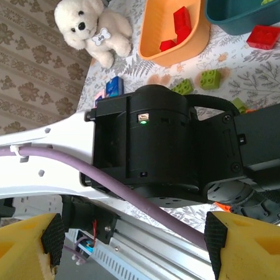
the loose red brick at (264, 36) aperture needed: 4.8 cm
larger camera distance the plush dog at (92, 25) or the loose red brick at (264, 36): The plush dog
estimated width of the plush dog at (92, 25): 14.2 cm
